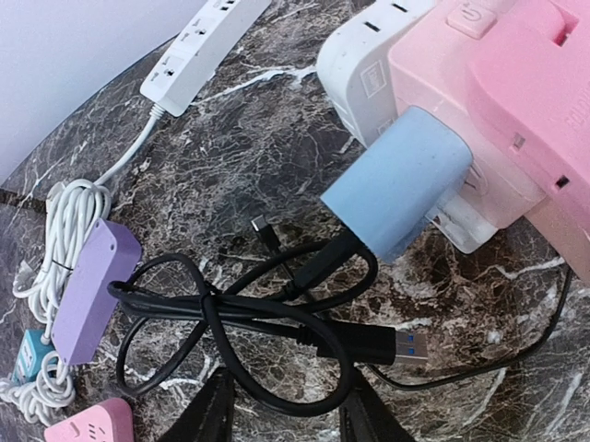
If the purple power strip stays put, does the pale blue plug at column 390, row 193 need a nudge closer to the camera or farther from the camera to meet it?
farther

To get the blocky pink folding extension socket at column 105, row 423 over to the pale blue plug, would it have to go right or left in the image?
right

From the camera's view, to reach the purple power strip, which way must the pale blue plug travel horizontally?
left

To bring the pale blue plug over to the blocky pink folding extension socket, does the robot need to move it down or up in the image?
down

Does 10 cm of forward motion undershoot the blocky pink folding extension socket, in terms of where the gripper's fingertips end up?
nope

To head to the blocky pink folding extension socket, should the purple power strip move down or up in the image?
down

